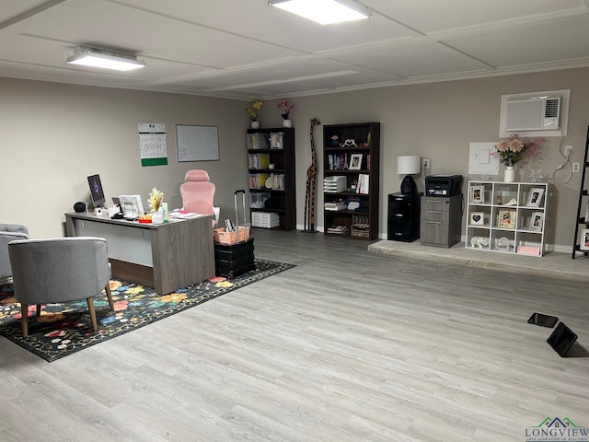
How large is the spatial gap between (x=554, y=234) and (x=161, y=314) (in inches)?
192

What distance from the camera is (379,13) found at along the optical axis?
2945mm

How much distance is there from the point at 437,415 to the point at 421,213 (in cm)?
391

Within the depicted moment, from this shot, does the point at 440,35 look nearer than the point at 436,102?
Yes

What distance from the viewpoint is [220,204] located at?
7652mm

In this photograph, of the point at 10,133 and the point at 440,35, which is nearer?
the point at 440,35

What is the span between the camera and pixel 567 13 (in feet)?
9.80

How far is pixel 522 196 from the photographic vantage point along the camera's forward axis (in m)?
5.64

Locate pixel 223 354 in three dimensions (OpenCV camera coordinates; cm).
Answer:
(-52, 98, 316)

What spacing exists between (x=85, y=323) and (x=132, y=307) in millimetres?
466

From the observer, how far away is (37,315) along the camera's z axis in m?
3.89

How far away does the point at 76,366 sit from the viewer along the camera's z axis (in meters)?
3.00

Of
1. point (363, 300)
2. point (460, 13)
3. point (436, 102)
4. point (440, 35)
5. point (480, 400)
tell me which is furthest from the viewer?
point (436, 102)

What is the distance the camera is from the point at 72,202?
561 centimetres

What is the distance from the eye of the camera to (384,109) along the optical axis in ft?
21.8

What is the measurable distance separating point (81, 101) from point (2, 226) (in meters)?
1.90

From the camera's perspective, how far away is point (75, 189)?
5.64 meters

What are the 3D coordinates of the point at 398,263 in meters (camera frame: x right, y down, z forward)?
(1.32, 0.54, 5.47)

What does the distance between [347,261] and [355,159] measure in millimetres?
2001

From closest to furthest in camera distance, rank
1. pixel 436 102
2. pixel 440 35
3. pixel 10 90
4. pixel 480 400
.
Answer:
pixel 480 400, pixel 440 35, pixel 10 90, pixel 436 102

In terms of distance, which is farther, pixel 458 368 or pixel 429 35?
pixel 429 35

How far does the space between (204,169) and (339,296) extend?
3895 millimetres

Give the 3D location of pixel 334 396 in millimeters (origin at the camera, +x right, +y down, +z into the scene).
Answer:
(242, 1061, 2604)
